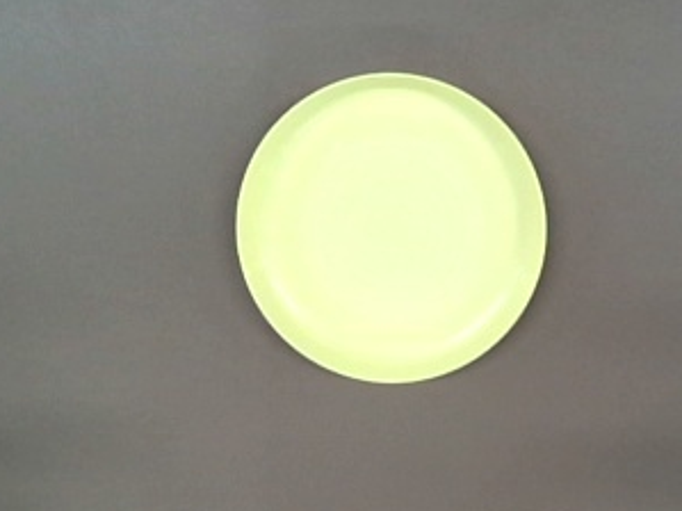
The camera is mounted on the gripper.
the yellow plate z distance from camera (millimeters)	532
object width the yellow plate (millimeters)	183
